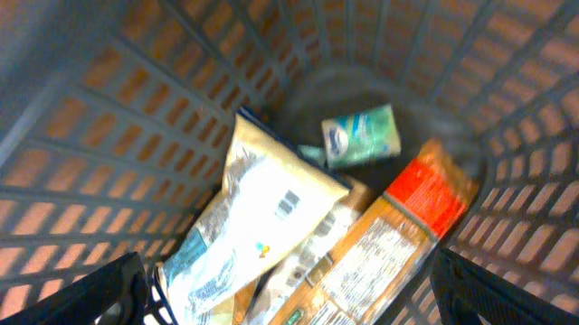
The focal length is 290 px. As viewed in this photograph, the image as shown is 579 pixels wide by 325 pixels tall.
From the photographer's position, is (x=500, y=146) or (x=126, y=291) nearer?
(x=126, y=291)

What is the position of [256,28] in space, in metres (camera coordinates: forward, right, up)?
(0.240, -0.028, 0.111)

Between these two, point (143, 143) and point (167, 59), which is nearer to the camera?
point (167, 59)

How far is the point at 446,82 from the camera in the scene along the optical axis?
259mm

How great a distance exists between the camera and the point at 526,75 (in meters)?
0.20

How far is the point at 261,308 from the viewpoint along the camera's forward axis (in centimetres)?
28.8

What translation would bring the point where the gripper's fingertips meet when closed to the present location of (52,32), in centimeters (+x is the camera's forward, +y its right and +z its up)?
(4.1, -11.0, 9.5)

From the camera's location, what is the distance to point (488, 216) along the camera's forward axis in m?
0.24

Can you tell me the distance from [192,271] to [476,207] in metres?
0.28

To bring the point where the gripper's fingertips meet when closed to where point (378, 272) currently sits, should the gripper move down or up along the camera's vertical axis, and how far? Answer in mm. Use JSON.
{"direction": "down", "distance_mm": 60}

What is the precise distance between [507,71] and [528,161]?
0.07 m

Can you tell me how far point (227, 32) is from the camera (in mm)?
218

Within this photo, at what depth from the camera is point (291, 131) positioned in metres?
0.35

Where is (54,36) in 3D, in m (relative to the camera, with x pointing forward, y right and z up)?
(0.137, -0.111, 0.060)

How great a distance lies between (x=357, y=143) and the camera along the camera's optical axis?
0.994 feet

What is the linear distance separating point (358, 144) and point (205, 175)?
0.16 meters

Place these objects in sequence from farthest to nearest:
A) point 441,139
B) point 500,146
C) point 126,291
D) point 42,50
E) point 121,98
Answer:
1. point 441,139
2. point 500,146
3. point 121,98
4. point 42,50
5. point 126,291

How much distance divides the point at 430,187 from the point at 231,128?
19.4 cm

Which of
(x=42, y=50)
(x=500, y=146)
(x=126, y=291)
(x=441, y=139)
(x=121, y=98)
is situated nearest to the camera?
(x=126, y=291)

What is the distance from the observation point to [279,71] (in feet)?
0.99

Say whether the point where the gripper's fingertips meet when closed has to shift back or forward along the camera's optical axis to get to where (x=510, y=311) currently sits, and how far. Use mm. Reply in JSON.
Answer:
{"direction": "back", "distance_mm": 35}

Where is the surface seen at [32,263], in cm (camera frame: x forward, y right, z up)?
(20.4, -18.1, -7.0)

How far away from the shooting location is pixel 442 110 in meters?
0.30

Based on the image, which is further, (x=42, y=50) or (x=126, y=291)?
(x=42, y=50)

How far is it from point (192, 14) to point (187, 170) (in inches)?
5.66

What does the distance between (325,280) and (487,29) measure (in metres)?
0.23

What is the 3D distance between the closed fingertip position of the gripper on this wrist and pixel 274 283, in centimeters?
21.7
